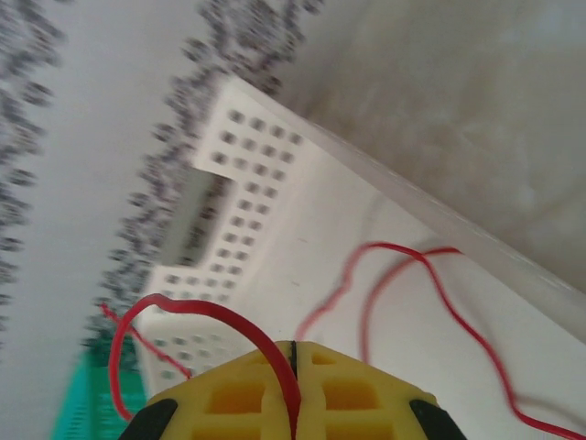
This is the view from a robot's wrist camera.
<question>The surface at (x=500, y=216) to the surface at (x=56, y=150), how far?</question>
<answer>25.9 centimetres.</answer>
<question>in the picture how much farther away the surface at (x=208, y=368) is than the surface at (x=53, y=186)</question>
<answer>4.2 centimetres.</answer>
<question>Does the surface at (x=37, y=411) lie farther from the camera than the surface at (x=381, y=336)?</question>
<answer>Yep.</answer>
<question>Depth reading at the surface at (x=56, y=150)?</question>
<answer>22.9 centimetres.</answer>
